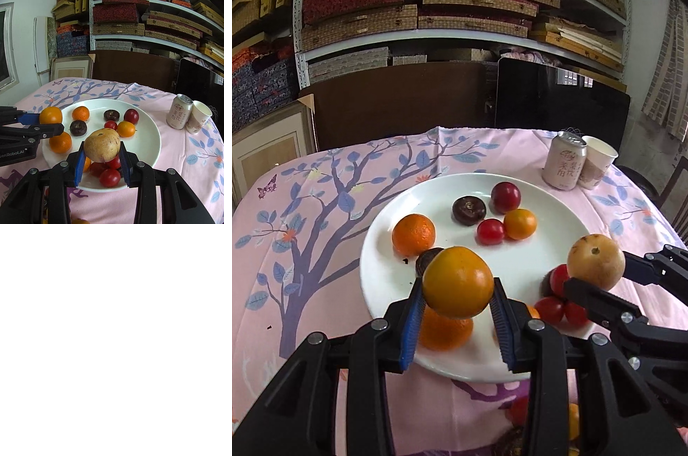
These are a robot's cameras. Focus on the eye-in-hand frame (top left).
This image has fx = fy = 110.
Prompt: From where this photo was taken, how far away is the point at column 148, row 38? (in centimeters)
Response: The estimated depth of the point at column 148, row 38 from the camera is 78.2 cm.

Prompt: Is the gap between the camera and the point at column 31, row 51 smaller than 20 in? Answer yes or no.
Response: no

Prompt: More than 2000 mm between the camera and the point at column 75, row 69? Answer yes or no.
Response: no

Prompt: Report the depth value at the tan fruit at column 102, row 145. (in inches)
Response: The tan fruit at column 102, row 145 appears at a camera distance of 4.1 in.

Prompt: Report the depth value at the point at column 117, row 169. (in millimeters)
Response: In this image, the depth of the point at column 117, row 169 is roughly 150 mm.

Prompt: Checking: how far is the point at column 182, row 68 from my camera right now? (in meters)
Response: In camera coordinates, the point at column 182, row 68 has a depth of 0.718 m.

